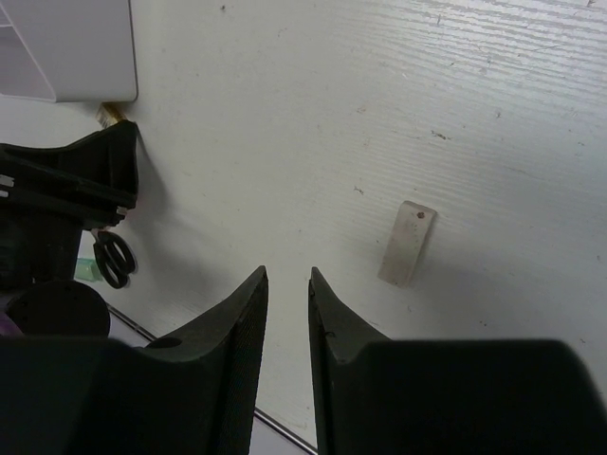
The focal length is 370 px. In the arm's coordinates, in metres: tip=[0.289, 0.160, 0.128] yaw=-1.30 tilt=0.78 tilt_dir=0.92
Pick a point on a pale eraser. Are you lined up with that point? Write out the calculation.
Pale eraser: pixel (408, 243)
Where the gripper would land, going straight down: (384, 215)
Gap right in the picture ≈ 0.019 m
Gap up in the picture ≈ -0.013 m
Picture right, in the arm's axes = (cos(yaw), sin(yaw)) = (cos(-1.30), sin(-1.30)) = (0.267, -0.964)
Picture up, in the arm's axes = (-sin(yaw), cos(yaw)) = (0.964, 0.267)
Move = gap right * picture right + gap up * picture up = 0.019 * (0.267, -0.964) + (-0.013) * (0.964, 0.267) = (-0.007, -0.022) m
Target = tip + move = (0.289, 0.160) + (-0.007, -0.022) = (0.282, 0.138) m
Distance to move = sqrt((-0.007)^2 + (-0.022)^2) = 0.023 m
Lined up (within 0.02 m)? 0.023 >= 0.02, so no
